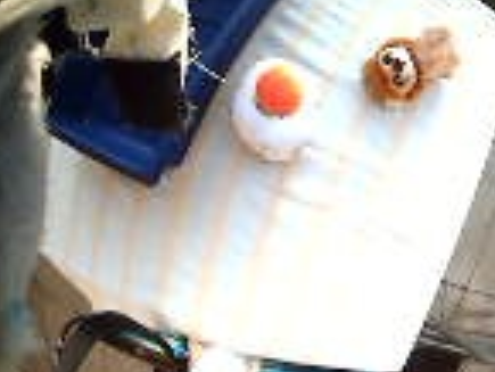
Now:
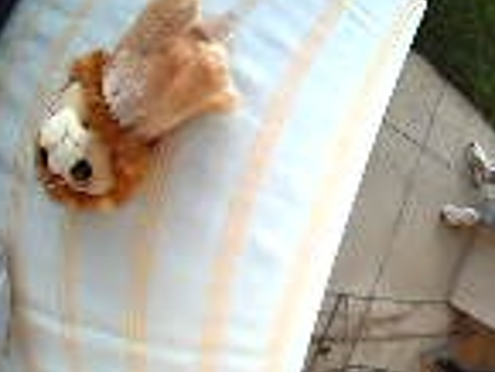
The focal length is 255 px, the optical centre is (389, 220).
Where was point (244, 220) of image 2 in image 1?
[445, 113]
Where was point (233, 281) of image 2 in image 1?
[436, 143]
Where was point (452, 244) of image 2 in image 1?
out of view
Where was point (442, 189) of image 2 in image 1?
out of view
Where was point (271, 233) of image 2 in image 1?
[456, 124]
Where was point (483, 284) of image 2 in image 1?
out of view
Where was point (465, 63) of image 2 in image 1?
out of view
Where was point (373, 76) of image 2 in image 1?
out of view
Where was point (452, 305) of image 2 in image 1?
out of view
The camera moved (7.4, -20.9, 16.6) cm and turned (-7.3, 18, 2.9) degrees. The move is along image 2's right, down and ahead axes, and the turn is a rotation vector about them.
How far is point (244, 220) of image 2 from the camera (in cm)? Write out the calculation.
Match in image 1: (445, 113)
Lens distortion: too large to triangulate
Depth by eye: about 18.2 cm
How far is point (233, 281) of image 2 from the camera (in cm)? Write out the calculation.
Match in image 1: (436, 143)
Lens distortion: too large to triangulate
Depth by eye: about 18.5 cm
